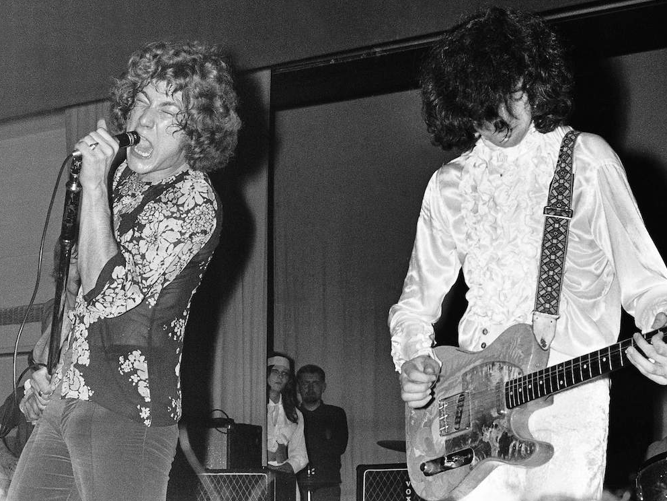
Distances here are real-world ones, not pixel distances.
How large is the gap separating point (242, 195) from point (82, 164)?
4.11 meters

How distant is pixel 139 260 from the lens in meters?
2.25

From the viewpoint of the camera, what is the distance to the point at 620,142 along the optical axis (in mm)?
6439

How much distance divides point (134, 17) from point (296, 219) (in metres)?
2.58

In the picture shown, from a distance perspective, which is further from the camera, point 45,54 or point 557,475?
point 45,54

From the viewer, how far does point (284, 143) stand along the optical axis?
799 centimetres

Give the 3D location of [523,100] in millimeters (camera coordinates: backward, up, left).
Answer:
(-2386, 419, -532)

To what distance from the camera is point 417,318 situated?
250cm

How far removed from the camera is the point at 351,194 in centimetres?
778

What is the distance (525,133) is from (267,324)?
169 inches

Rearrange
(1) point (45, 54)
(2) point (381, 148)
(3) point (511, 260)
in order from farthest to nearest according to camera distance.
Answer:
1. (2) point (381, 148)
2. (1) point (45, 54)
3. (3) point (511, 260)

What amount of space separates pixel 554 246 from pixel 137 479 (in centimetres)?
117

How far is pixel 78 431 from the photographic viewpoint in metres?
2.07

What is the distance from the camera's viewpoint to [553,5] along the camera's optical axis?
4.90 meters

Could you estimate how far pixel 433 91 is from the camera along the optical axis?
261 centimetres

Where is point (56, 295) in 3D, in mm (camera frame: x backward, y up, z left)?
(-2275, -117, 725)

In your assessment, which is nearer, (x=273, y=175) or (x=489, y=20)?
(x=489, y=20)

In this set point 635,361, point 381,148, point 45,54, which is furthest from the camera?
point 381,148

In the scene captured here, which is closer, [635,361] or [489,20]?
[635,361]

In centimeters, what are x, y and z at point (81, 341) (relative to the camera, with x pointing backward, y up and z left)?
(-219, -23, 64)

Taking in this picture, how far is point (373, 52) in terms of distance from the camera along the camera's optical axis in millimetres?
5649

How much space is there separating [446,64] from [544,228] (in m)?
0.65

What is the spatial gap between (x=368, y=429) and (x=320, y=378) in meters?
0.61
